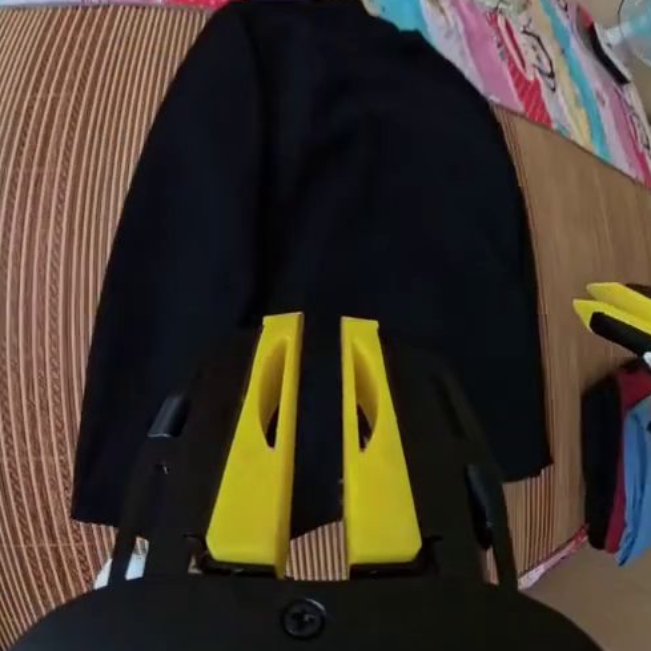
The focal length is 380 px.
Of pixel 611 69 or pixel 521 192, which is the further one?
pixel 611 69

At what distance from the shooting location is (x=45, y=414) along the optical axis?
22.1cm

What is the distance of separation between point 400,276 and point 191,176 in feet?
0.648

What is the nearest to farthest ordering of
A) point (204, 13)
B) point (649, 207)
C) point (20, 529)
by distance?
point (20, 529) → point (204, 13) → point (649, 207)

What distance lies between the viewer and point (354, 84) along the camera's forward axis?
33.5 cm

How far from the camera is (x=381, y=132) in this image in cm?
34.0

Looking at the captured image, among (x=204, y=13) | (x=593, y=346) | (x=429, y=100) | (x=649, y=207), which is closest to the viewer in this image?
(x=204, y=13)

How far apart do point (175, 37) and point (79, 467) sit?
0.377m

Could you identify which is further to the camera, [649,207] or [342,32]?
[649,207]

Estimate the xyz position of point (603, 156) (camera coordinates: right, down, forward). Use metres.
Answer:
(0.574, -0.348, 0.598)

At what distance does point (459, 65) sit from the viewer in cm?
44.0

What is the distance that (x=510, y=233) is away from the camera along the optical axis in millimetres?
408

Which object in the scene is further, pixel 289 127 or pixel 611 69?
pixel 611 69

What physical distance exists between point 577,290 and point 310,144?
45.6 centimetres

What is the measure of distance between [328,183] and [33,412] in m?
0.296

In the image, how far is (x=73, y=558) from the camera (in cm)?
21.6

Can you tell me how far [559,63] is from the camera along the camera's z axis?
57.5cm

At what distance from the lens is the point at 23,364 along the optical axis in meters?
0.217

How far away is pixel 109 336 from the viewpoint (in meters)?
0.231

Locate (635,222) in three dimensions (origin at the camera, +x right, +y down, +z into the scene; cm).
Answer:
(67.1, -22.2, 62.6)

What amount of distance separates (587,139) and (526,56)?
201 mm

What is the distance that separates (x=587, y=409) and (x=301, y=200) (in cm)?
50.4

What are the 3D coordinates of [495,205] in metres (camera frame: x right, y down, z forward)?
(0.200, -0.141, 0.401)
